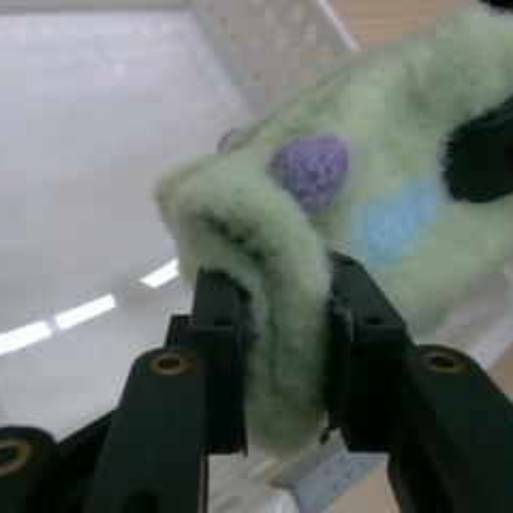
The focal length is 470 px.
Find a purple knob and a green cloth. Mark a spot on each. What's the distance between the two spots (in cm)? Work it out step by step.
Purple knob: at (311, 169), depth ≈ 8.3 cm
Green cloth: at (289, 321), depth ≈ 8.4 cm
Offset across the image ≈ 2.8 cm
Depth offset = 8.4 - 8.3 = 0.1 cm
Total distance = √(offset across the image² + depth offset²) = √(2.8² + 0.1²) = 2.8 cm
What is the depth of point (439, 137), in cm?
12.0
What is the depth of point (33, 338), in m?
0.192
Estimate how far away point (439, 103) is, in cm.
11.6
